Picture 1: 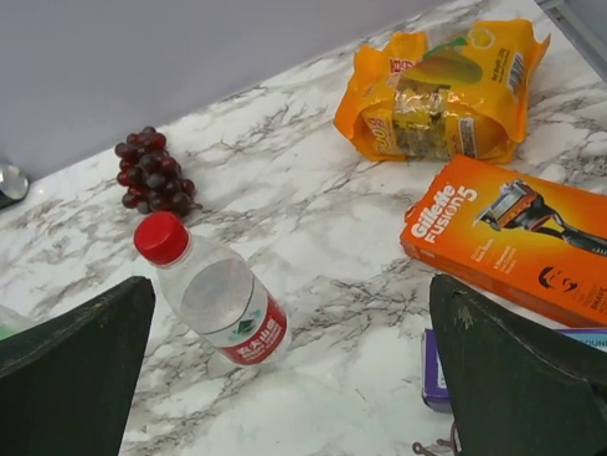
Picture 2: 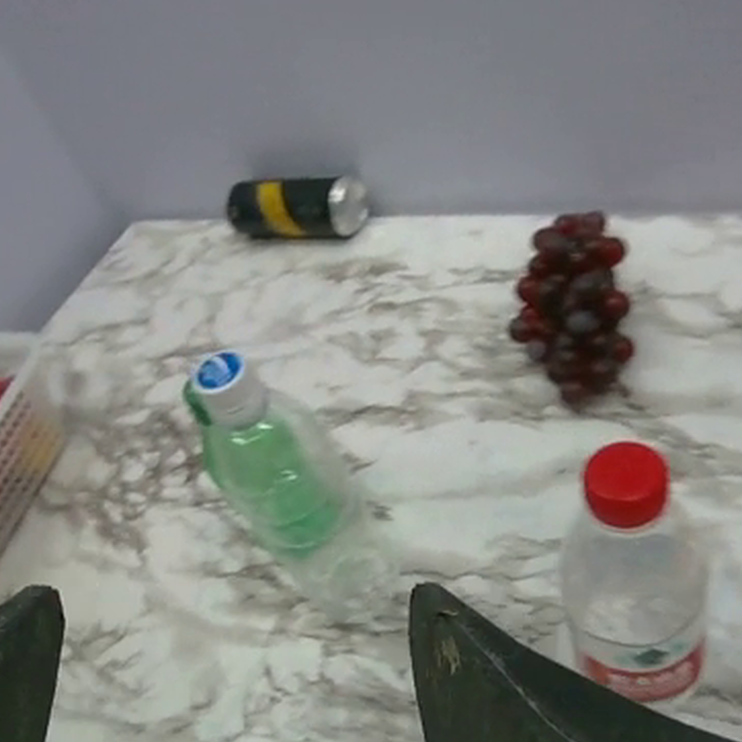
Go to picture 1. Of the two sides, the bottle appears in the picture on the left.
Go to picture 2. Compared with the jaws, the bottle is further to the right in the image.
